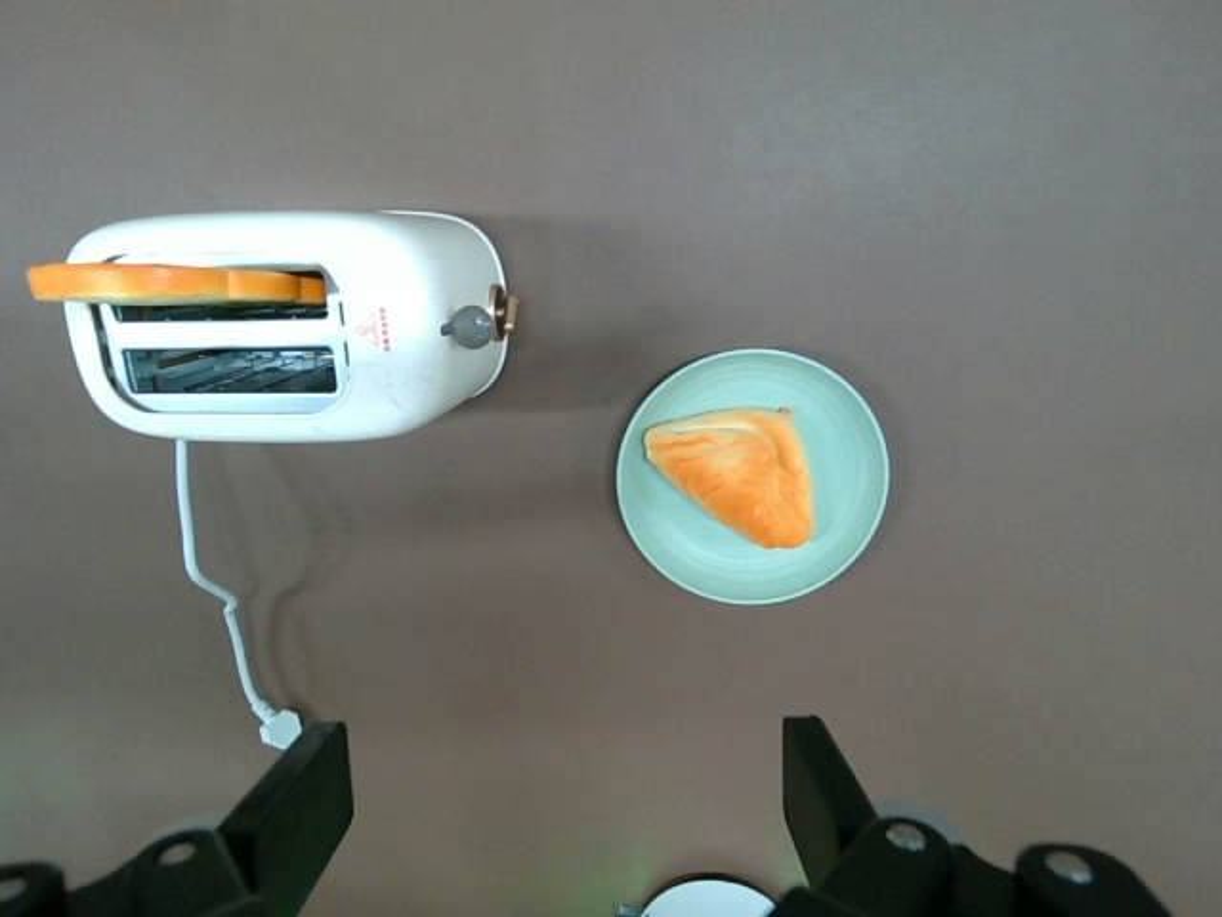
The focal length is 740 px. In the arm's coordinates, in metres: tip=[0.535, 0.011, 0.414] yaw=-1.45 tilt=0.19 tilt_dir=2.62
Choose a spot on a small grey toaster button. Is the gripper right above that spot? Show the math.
Small grey toaster button: at (468, 329)
Where the gripper would land: (669, 381)
Gap right in the picture: about -0.104 m
Gap up in the picture: about 0.053 m
Picture right, in the arm's axes = (cos(yaw), sin(yaw)) = (cos(-1.45), sin(-1.45)) = (0.121, -0.993)
Picture up, in the arm's axes = (-sin(yaw), cos(yaw)) = (0.993, 0.121)
Move = gap right * picture right + gap up * picture up = -0.104 * (0.121, -0.993) + 0.053 * (0.993, 0.121) = (0.040, 0.110) m
Goal = tip + move = (0.535, 0.011) + (0.040, 0.110) = (0.575, 0.121) m
Distance to move = sqrt(0.040^2 + 0.110^2) = 0.117 m
Lined up (within 0.02 m)? 0.117 >= 0.02, so no
